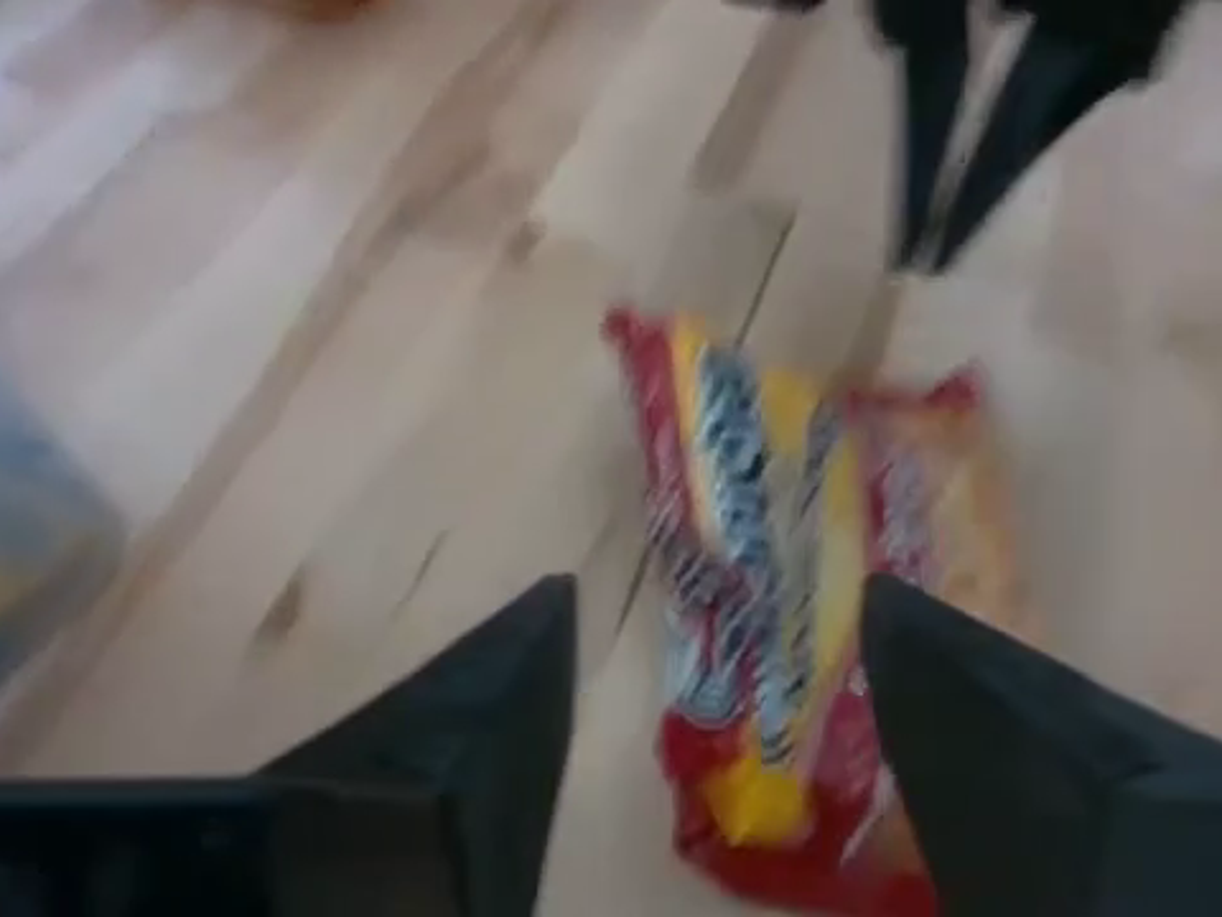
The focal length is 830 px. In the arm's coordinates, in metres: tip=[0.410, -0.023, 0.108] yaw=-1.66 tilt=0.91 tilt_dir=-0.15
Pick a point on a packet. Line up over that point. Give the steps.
Packet: at (780, 599)
Going straight down, the gripper lands at: (662, 755)
Offset right in the picture ~ 0.024 m
Offset up in the picture ~ 0.030 m
Picture right, in the arm's axes = (cos(yaw), sin(yaw)) = (cos(-1.66), sin(-1.66)) = (-0.089, -0.996)
Picture up, in the arm's axes = (-sin(yaw), cos(yaw)) = (0.996, -0.089)
Move = offset right * picture right + offset up * picture up = 0.024 * (-0.089, -0.996) + 0.030 * (0.996, -0.089) = (0.028, -0.027) m
Goal = tip + move = (0.410, -0.023) + (0.028, -0.027) = (0.438, -0.050) m
Length of the move = sqrt(0.028**2 + (-0.027)**2) = 0.039 m
Lined up before the move (within 0.02 m)? 0.039 >= 0.02, so no
